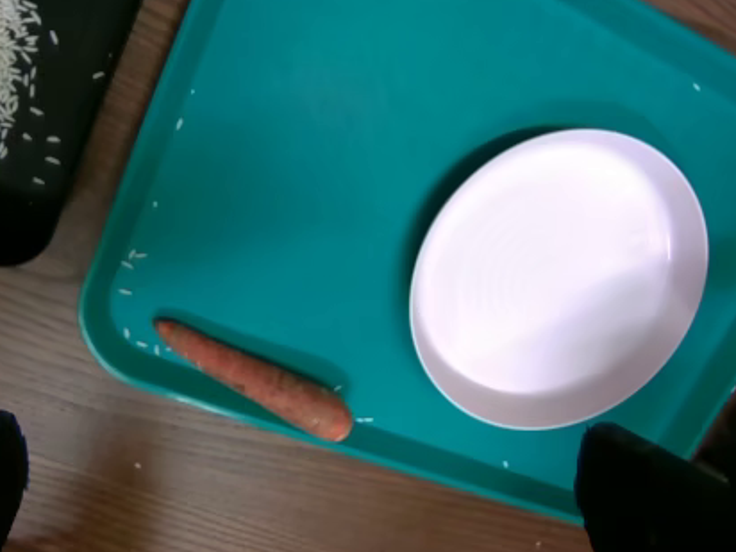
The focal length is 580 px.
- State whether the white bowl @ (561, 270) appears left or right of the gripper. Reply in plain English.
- Confirmed: right.
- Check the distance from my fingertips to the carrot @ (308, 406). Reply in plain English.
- The carrot is 24.4 centimeters away.
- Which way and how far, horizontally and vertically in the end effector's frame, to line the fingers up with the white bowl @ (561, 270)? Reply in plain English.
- Move the gripper 15.9 centimeters right and 10.2 centimeters down.
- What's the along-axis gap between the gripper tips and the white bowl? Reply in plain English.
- 24.1 centimeters or so.
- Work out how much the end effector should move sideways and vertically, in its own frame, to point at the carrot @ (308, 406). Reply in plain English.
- The sideways and vertical offset from the gripper's axis to the carrot @ (308, 406) is 0.3 centimeters right and 15.9 centimeters down.
